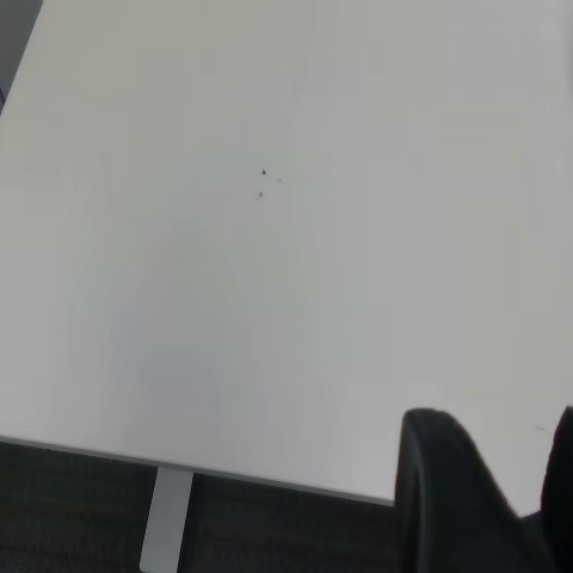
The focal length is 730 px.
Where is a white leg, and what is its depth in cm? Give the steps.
Location: (165, 524)
Endpoints: (148, 518), (184, 524)
Size in the image = √((184 - 148)² + (524 - 518)²) = 36 px
Actual size ≈ 5.5 cm
Distance from the camera = focal length × actual size / size in the image = 730 × 5.5 / 36 = 111.5 cm
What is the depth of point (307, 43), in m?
0.636
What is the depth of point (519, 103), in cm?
60.0
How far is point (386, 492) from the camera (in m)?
0.461
